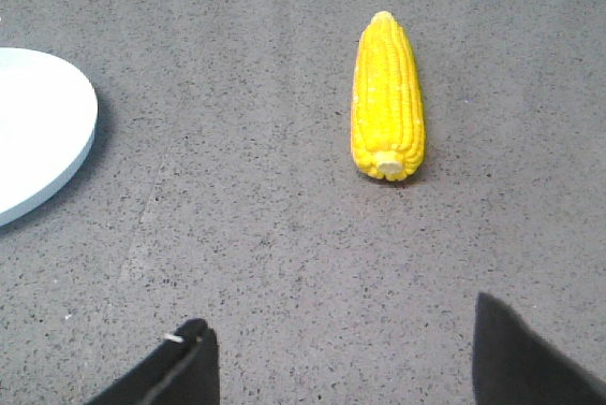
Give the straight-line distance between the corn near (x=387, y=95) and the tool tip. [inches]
approx 10.9 inches
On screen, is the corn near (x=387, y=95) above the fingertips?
yes
